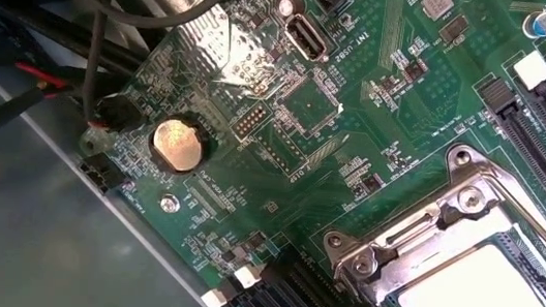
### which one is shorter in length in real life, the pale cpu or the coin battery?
the coin battery

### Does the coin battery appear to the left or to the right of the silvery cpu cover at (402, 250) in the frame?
left

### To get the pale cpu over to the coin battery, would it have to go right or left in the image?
left

